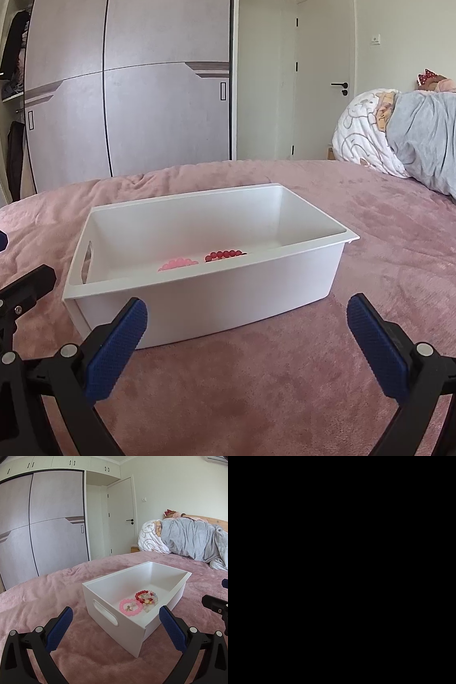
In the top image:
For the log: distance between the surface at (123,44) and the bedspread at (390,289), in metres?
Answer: Just about 1.903 metres.
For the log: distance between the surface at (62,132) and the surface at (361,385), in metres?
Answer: Just about 1.963 metres.
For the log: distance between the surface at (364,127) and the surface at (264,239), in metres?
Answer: Just about 0.738 metres.
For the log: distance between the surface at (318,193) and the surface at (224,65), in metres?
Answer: Just about 1.469 metres.
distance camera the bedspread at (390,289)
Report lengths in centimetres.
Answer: 28.8 centimetres.
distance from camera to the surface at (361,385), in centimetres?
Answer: It's about 17.1 centimetres away.
